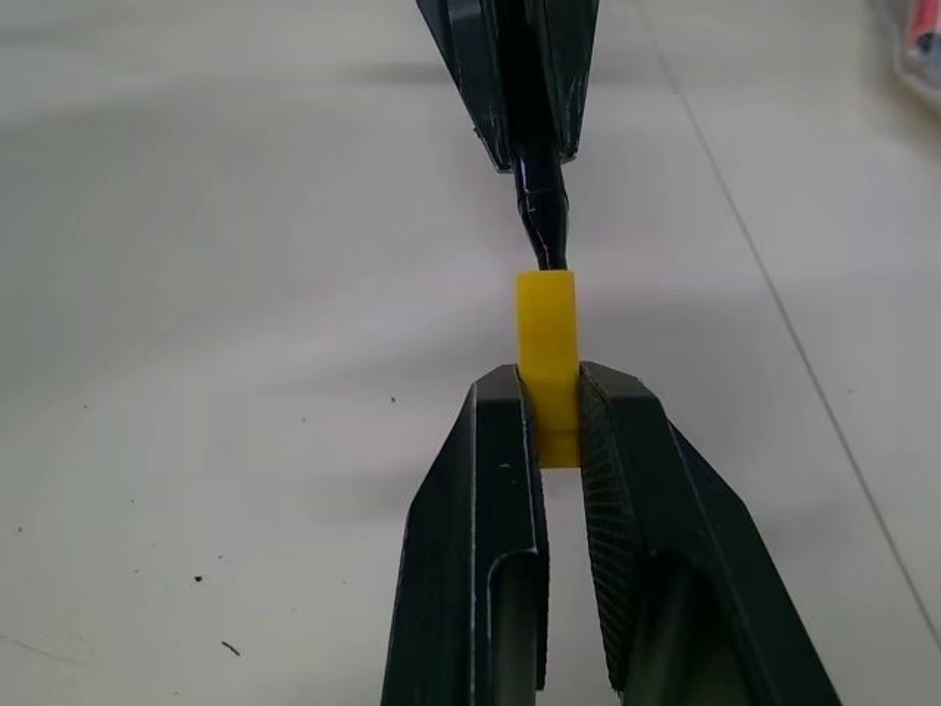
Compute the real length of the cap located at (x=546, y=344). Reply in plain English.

Tip to tip, the cap located at (x=546, y=344) measures about 3.2 centimeters.

